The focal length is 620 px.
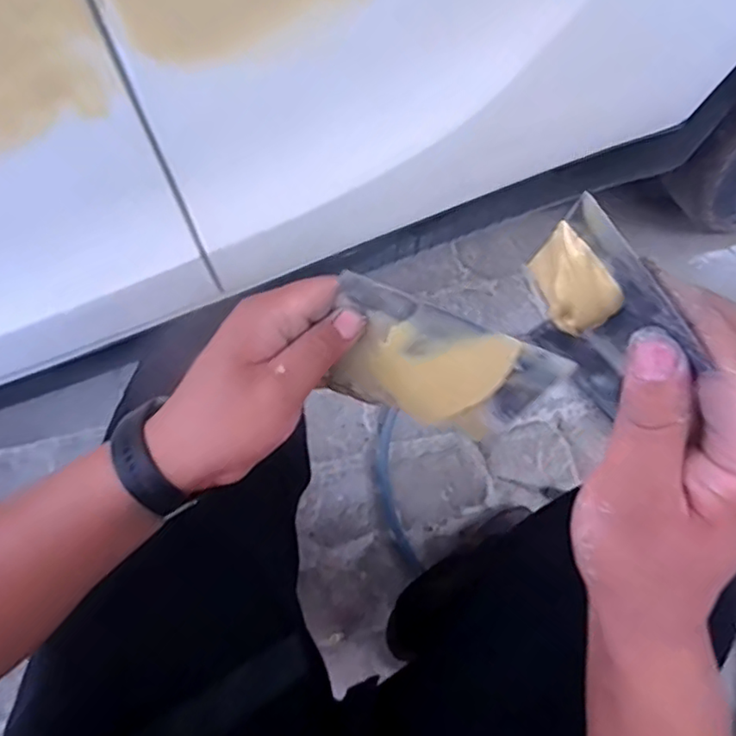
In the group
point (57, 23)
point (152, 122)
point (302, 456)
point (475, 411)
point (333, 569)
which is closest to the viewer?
point (475, 411)

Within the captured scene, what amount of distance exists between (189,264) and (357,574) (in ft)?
1.689

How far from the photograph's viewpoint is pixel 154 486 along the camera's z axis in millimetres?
339

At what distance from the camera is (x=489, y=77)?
0.594 m

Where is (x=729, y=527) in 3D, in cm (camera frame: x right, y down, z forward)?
(13.2, 5.8, 22.0)

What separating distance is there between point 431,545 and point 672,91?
2.209ft

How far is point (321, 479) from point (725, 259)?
0.830 meters

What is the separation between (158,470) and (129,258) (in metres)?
0.335

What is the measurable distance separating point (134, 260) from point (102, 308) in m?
0.072

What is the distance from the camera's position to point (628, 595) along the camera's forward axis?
0.808ft

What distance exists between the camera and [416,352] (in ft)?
1.183

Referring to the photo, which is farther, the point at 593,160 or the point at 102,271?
the point at 593,160

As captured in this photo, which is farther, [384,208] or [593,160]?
[593,160]

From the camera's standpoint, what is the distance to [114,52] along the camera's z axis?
0.449m

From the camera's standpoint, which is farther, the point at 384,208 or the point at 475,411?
the point at 384,208

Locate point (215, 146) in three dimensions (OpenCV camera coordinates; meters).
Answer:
(-0.133, -0.194, 0.555)

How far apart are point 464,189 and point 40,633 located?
0.589m

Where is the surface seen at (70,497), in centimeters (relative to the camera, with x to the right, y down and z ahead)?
(-16.3, 7.2, 35.2)

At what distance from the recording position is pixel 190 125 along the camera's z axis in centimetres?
53.0

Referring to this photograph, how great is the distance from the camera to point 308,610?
2.915 ft

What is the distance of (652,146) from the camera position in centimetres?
79.5

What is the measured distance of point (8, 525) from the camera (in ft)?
1.141

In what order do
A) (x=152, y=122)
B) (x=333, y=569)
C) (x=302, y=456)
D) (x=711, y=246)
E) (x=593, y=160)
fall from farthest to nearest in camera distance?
(x=711, y=246) > (x=333, y=569) > (x=593, y=160) > (x=302, y=456) > (x=152, y=122)
